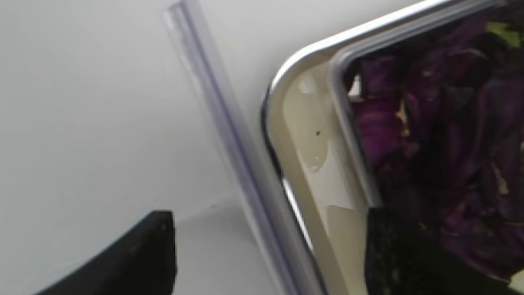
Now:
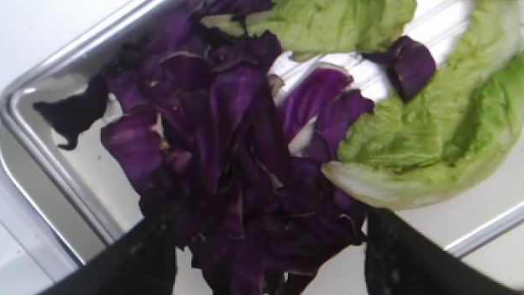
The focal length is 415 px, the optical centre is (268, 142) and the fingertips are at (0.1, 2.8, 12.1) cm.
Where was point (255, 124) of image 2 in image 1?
[512, 130]
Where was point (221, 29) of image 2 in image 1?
[499, 36]
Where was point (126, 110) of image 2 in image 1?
[371, 93]
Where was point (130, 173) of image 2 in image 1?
[367, 153]
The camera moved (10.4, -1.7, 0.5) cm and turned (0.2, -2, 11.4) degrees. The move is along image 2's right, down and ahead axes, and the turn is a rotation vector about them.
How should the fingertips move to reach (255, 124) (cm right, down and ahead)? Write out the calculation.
Match in image 1: (512, 130)
Lens distortion: small
Without the rotation = (512, 130) rotated by (-0.2, 2, -11.4) degrees = (524, 81)
Disparity in x = 524 − 255 = 269 px
Pixels from centre = 524 − 268 = 256 px
Depth = (focal length × move right − pixels from centre × move ahead) ÷ disparity = (415 × 10.4 − 256 × 0.5) ÷ 269 = (4316 − 128) ÷ 269 = 4188 ÷ 269 = 15.6 cm
Right of the camera = (x − centre x) × depth ÷ focal length = (255 − 268) × 15.6 ÷ 415 = -0.5 cm
Down from the camera = (y − centre y) × depth ÷ focal length = (124 − 142) × 15.6 ÷ 415 = -0.7 cm
From the fingertips = (right, down, depth) − fingertips = (-0.5, -0.7, 15.6) − (0.1, 2.8, 12.1) = (-0.6, -3.5, 3.5) cm
Would closing now pinch that exact spot? no
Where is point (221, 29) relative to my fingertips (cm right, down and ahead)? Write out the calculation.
Match in image 1: (499, 36)
Lens distortion: small
Without the rotation = (499, 36) rotated by (-0.2, 2, -11.4) degrees = (492, -10)
Disparity in x = 492 − 221 = 271 px
Pixels from centre = 492 − 268 = 224 px
Depth = (focal length × move right − pixels from centre × move ahead) ÷ disparity = (415 × 10.4 − 224 × 0.5) ÷ 271 = (4316 − 112) ÷ 271 = 4204 ÷ 271 = 15.5 cm
Right of the camera = (x − centre x) × depth ÷ focal length = (221 − 268) × 15.5 ÷ 415 = -1.8 cm
Down from the camera = (y − centre y) × depth ÷ focal length = (29 − 142) × 15.5 ÷ 415 = -4.2 cm
From the fingertips = (right, down, depth) − fingertips = (-1.8, -4.2, 15.5) − (0.1, 2.8, 12.1) = (-1.9, -7.0, 3.4) cm
Would closing now pinch that exact spot? no
